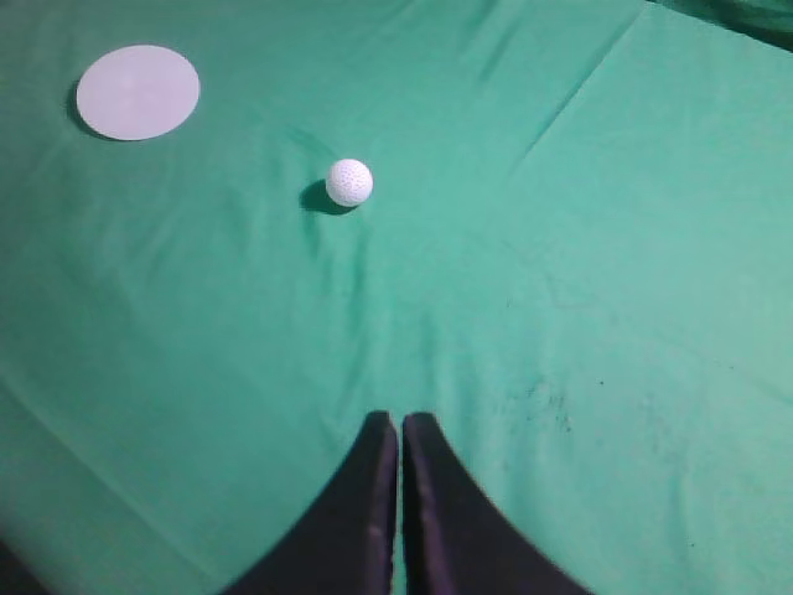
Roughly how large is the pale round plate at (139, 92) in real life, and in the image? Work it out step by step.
Physical size ≈ 12.4 cm
Endpoints: (77, 92), (198, 92)
Size in pixels = 198 − 77 = 121 px
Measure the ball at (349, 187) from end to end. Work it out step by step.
Physical size ≈ 4.0 cm
Endpoints: (349, 159), (349, 206)
Size in pixels = 206 − 159 = 47 px
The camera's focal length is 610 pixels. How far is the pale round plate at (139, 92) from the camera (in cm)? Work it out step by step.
Distance = focal length × physical size ÷ size in pixels = 610 × 12.4 ÷ 121 = 62.5 cm
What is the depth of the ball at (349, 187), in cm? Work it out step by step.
Distance = focal length × physical size ÷ size in pixels = 610 × 4.0 ÷ 47 = 51.9 cm
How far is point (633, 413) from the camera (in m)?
0.429
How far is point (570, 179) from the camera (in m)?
0.540
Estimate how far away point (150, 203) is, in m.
0.555
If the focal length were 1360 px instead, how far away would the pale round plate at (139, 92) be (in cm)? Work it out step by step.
Distance = focal length × physical size ÷ size in pixels = 1360 × 12.4 ÷ 121 = 139.4 cm
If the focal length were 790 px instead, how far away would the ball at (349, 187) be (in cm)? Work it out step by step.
Distance = focal length × physical size ÷ size in pixels = 790 × 4.0 ÷ 47 = 67.2 cm
